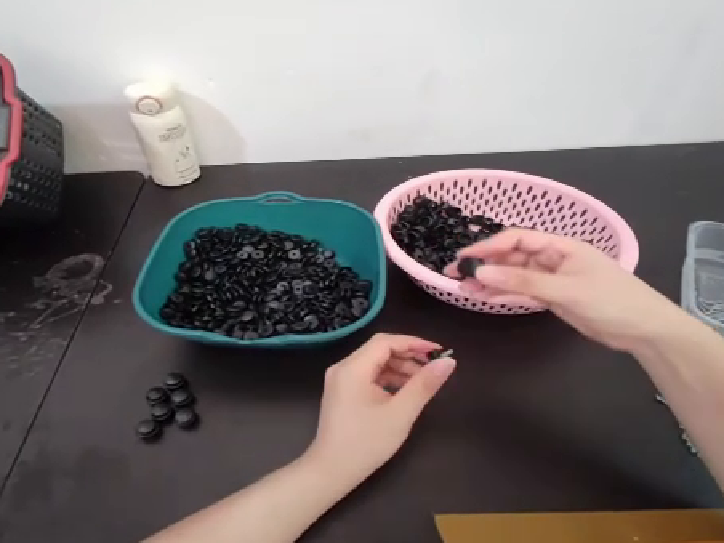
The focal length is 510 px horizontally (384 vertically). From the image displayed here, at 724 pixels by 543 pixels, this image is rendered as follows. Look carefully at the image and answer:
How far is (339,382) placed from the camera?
379 millimetres

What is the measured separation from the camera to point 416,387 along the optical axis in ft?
1.238

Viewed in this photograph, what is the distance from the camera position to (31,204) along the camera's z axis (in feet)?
1.703

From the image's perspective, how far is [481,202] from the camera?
0.610 m

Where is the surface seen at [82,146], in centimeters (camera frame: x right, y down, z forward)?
(-40.0, -23.3, 65.3)

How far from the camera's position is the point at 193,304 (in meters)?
0.471

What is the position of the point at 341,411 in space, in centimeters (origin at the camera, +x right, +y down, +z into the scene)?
(-1.7, 12.3, 37.4)

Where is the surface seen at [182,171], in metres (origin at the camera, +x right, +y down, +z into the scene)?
(-0.245, -0.178, 0.648)

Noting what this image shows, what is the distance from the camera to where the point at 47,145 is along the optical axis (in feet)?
1.845

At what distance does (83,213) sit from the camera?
2.004ft

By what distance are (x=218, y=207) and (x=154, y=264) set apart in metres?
0.111

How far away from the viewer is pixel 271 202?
20.73 inches

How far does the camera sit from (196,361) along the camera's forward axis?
18.78 inches
